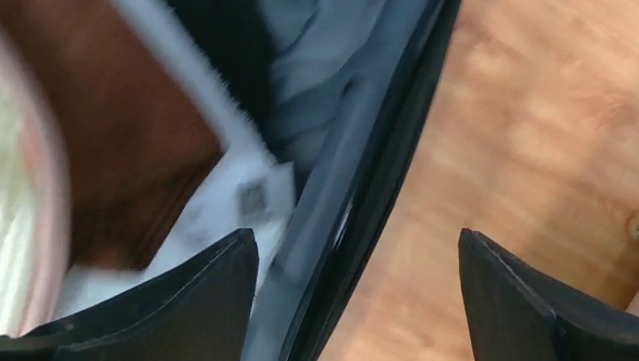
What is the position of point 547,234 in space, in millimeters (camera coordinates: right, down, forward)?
(154, 37, 308)

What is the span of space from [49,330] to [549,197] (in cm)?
30.4

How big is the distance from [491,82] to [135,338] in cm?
28.4

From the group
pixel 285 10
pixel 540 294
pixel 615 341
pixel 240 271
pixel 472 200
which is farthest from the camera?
pixel 472 200

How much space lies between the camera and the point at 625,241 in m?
0.314

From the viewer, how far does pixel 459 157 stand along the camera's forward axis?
0.990ft

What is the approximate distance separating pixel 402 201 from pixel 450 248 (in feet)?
0.146

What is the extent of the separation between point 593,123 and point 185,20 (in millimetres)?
266

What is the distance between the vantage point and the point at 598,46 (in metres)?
0.310

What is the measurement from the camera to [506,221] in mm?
305

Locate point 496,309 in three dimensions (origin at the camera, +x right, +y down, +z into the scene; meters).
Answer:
(0.040, 0.029, 0.104)

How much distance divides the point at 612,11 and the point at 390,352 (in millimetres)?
275

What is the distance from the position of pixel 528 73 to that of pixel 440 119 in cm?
6.9

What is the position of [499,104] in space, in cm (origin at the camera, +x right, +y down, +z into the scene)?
(11.8, -5.0, 30.4)

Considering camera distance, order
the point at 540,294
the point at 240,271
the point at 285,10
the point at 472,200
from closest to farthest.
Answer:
the point at 540,294, the point at 240,271, the point at 285,10, the point at 472,200

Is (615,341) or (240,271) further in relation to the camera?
(240,271)

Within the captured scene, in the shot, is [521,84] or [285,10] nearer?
[285,10]

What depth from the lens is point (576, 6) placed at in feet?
1.009

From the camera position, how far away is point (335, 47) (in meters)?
0.261

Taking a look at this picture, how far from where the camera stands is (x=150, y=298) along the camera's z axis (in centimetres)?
9.2

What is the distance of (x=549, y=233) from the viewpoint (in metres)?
0.308

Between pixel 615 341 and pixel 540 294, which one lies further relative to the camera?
pixel 540 294

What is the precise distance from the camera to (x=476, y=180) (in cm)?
30.3
